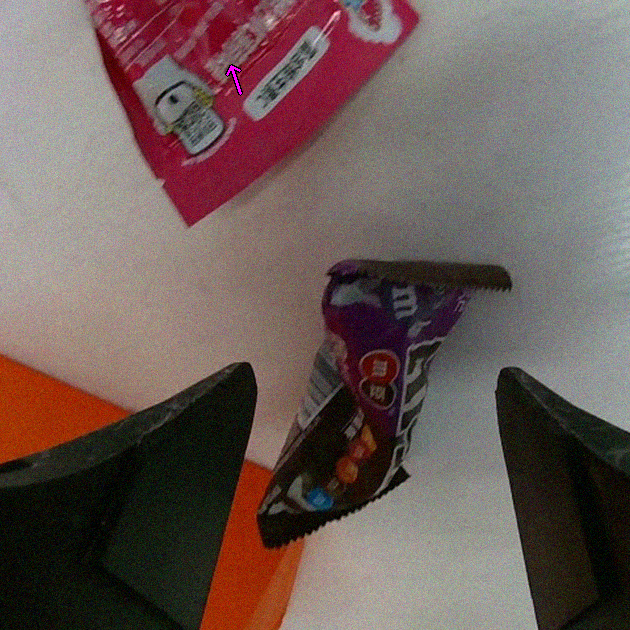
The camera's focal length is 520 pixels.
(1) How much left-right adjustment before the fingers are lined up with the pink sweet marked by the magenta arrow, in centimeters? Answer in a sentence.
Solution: Lining my fingers up with the pink sweet marked by the magenta arrow takes a sideways move of 4.2 centimeters left.
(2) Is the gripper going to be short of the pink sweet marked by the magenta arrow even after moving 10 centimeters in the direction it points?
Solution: no
